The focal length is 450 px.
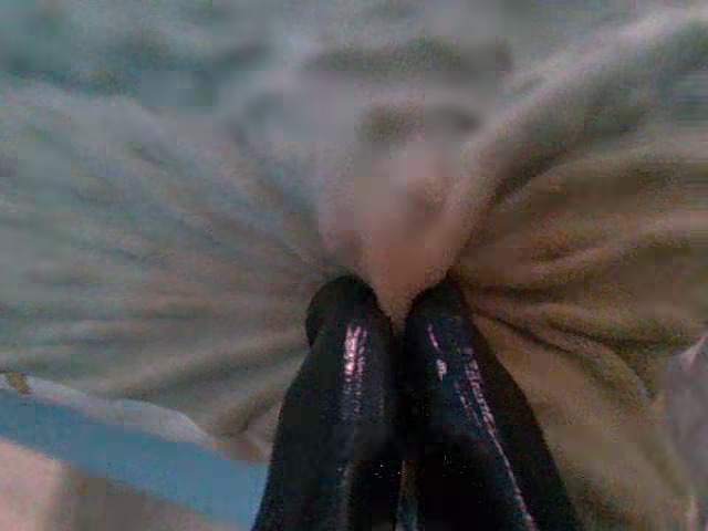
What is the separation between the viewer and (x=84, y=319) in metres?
0.11

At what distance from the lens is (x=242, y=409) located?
0.344 feet

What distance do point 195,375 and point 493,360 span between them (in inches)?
2.81

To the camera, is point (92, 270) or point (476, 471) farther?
point (92, 270)

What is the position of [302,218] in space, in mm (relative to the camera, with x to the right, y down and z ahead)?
(-11, -9, 96)

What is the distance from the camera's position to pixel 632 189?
93 millimetres

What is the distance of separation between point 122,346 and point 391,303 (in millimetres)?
72

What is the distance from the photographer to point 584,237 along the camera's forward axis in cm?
9.3

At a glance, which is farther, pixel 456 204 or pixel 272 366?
pixel 272 366

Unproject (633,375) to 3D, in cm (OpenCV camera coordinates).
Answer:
(5.8, 2.4, 9.4)

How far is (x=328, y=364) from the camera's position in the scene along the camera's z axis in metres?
0.07

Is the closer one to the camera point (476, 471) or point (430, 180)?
point (476, 471)

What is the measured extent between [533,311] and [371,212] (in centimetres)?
4.1

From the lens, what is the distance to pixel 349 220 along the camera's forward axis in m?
0.09

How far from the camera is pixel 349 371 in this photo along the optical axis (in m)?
0.06

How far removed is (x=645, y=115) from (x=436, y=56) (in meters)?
0.04

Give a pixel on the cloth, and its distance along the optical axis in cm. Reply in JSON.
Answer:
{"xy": [398, 267], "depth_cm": 7.8}

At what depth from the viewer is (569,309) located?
94 millimetres
